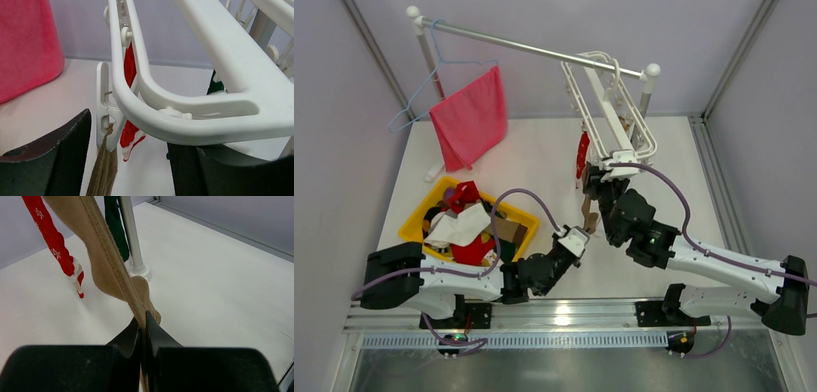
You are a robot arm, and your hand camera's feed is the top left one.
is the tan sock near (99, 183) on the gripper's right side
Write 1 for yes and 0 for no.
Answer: 0
